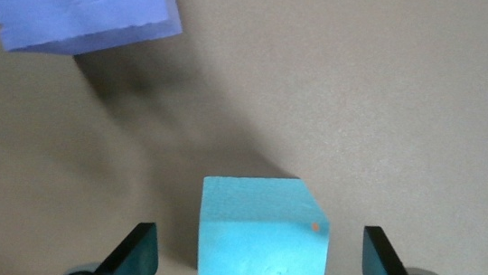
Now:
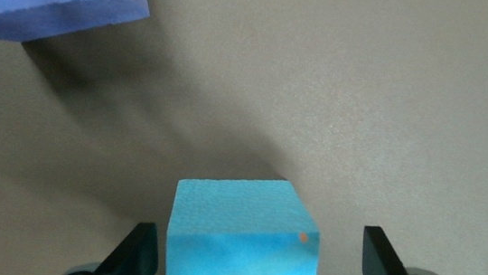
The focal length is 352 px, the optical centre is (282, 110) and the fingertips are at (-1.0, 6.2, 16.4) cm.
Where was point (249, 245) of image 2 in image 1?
[268, 233]
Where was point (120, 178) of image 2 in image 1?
[153, 174]
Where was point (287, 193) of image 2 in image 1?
[301, 189]
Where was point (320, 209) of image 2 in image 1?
[329, 205]
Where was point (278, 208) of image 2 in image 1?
[293, 202]
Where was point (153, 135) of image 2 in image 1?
[182, 136]
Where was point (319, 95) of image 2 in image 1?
[329, 103]
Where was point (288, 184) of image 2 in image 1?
[301, 183]
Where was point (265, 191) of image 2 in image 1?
[281, 188]
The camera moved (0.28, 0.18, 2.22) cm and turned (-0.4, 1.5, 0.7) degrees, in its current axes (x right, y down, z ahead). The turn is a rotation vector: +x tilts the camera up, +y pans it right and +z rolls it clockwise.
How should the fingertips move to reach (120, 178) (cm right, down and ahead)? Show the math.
Same point in image 1: (153, 174)
Lens distortion: small
With the camera's turn undone = (153, 174) rotated by (0.4, -1.5, -0.7) degrees = (143, 174)
Parallax in x = 143 - 120 = 23 px
Pixels from centre = 143 - 282 = -139 px
Depth = (focal length * move right - pixels from centre * move ahead) / parallax = (352 * 0.28 - (-139) * 2.22) / 23 = (98.56 - (-308.58)) / 23 = 407.14 / 23 = 17.7 cm
Right of the camera = (x - centre x) * depth / focal length = (120 - 282) * 17.7 / 352 = -8.1 cm
Down from the camera = (y - centre y) * depth / focal length = (178 - 110) * 17.7 / 352 = 3.4 cm
Offset = (right, down, depth) - fingertips = (-8.1, 3.4, 17.7) - (-1.0, 6.2, 16.4) = (-7.1, -2.8, 1.3) cm
If I closed now, would that point be between the fingertips? no
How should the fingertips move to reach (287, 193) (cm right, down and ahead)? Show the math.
Same point in image 1: (301, 189)
Lens distortion: small
With the camera's turn undone = (301, 189) rotated by (0.4, -1.5, -0.7) degrees = (293, 186)
Parallax in y = 186 - 193 = -7 px, too small to triangulate
Estimated depth ≈ 17.3 cm
Right of the camera = (x - centre x) * depth / focal length = (287 - 282) * 17.3 / 352 = 0.2 cm
Down from the camera = (y - centre y) * depth / focal length = (193 - 110) * 17.3 / 352 = 4.1 cm
Offset = (right, down, depth) - fingertips = (0.2, 4.1, 17.3) - (-1.0, 6.2, 16.4) = (1.2, -2.1, 0.9) cm
If I closed now, would that point be between the fingertips? no
